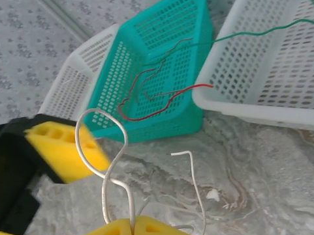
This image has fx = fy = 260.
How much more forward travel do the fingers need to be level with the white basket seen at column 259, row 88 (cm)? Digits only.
34.0

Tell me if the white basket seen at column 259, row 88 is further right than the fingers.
yes

